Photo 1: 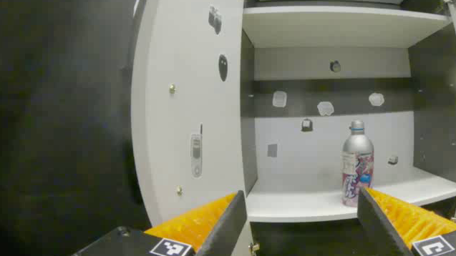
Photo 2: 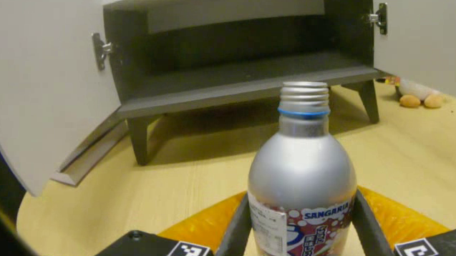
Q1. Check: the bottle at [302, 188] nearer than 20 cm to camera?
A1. yes

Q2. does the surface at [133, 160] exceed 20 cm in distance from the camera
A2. yes

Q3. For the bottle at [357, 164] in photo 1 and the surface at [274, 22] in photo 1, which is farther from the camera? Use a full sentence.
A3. Of the bottle at [357, 164] in photo 1 and the surface at [274, 22] in photo 1, the one farther from the camera is the surface at [274, 22] in photo 1.

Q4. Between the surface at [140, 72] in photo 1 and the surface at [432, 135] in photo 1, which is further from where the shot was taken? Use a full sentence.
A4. Between the surface at [432, 135] in photo 1 and the surface at [140, 72] in photo 1, the one lying at greater depth is the surface at [432, 135] in photo 1.

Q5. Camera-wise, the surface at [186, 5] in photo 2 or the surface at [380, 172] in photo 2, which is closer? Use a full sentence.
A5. Looking at the surface at [186, 5] in photo 2 and the surface at [380, 172] in photo 2, what sits nearer the lens is the surface at [380, 172] in photo 2.

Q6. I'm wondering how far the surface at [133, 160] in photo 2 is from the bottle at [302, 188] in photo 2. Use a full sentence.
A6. As the crow flies, the bottle at [302, 188] in photo 2 to the surface at [133, 160] in photo 2 is 40.7 cm.

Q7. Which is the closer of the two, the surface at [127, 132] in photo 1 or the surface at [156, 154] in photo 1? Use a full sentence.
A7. For the surface at [127, 132] in photo 1 versus the surface at [156, 154] in photo 1, closer to the camera is the surface at [156, 154] in photo 1.

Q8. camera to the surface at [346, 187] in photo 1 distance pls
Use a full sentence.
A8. In camera coordinates, the surface at [346, 187] in photo 1 has a depth of 37.6 cm.

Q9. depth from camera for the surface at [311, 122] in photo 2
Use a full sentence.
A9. The camera sees the surface at [311, 122] in photo 2 at a depth of 10.0 cm.

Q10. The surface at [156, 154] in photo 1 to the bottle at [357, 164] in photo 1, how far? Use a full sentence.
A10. Taking depth into account, the surface at [156, 154] in photo 1 and the bottle at [357, 164] in photo 1 are 33.5 cm apart.

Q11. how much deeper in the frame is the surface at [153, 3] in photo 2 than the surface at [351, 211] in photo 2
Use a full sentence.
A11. The depth gap between the surface at [351, 211] in photo 2 and the farther surface at [153, 3] in photo 2 is 25.5 cm.

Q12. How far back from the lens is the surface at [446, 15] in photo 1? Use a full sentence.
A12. Seen from the camera, the surface at [446, 15] in photo 1 lies at a depth of 25.8 cm.

